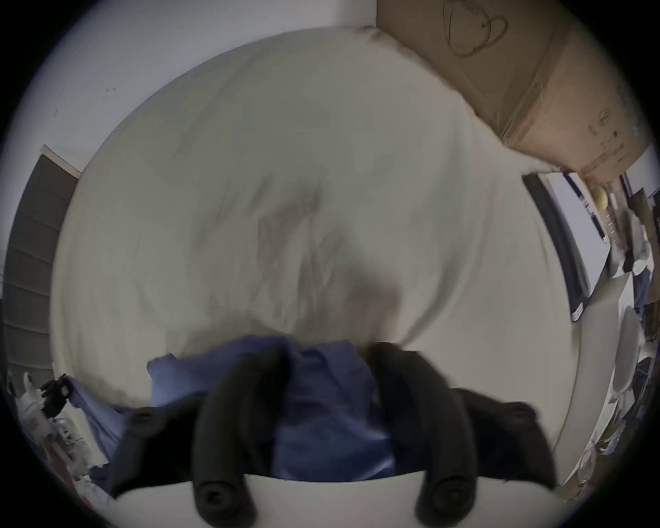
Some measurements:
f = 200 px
[request] What margin of depth does the spot at pixel [351, 106] have over the spot at pixel [212, 342]?
[reply] 36 millimetres
[request] What margin of depth does the spot at pixel [326, 208] have over the spot at pixel [380, 344]?
[reply] 23 millimetres
[request] Guess how far the spot at pixel [248, 326] is from the lens.
[reply] 107 millimetres
